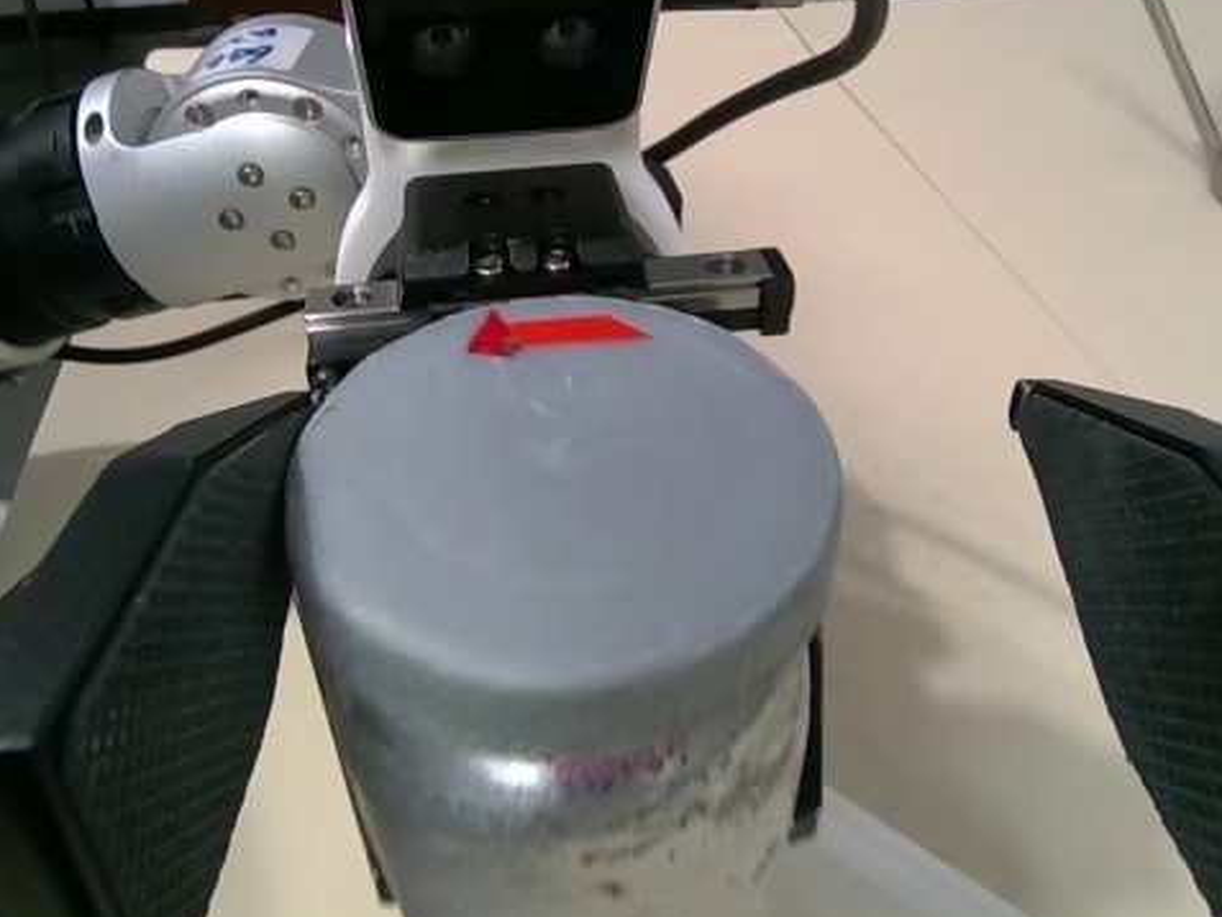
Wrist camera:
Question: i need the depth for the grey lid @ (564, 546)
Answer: 3.1 inches

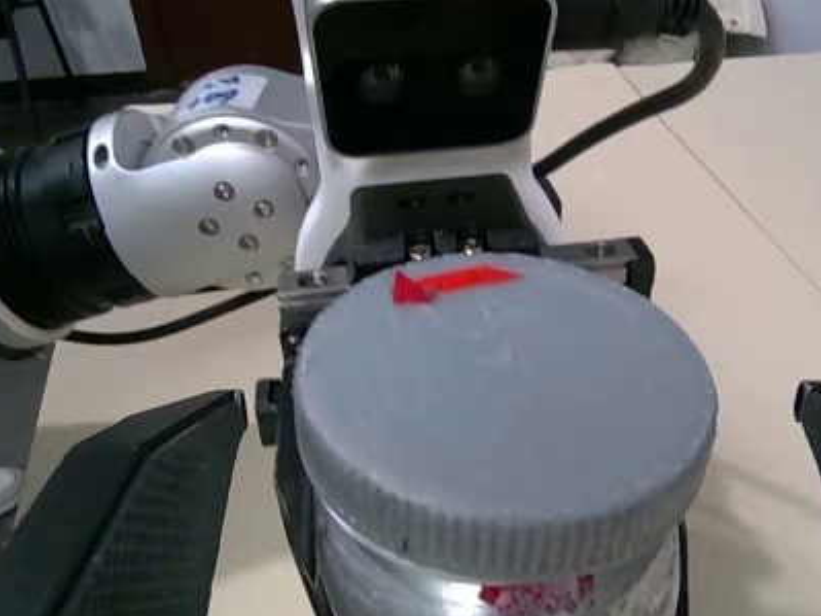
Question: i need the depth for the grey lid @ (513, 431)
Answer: 3.2 inches

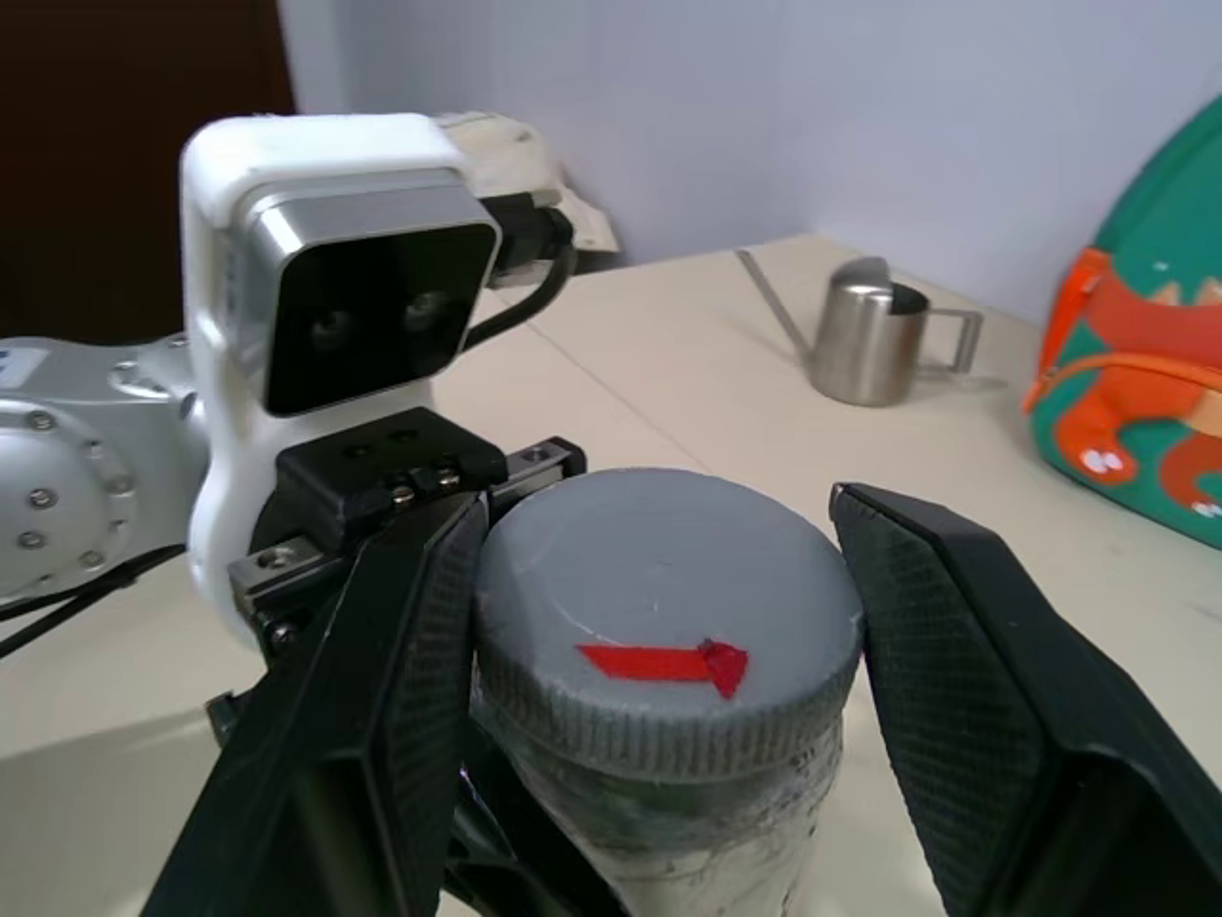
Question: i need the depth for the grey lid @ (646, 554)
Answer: 3.7 inches

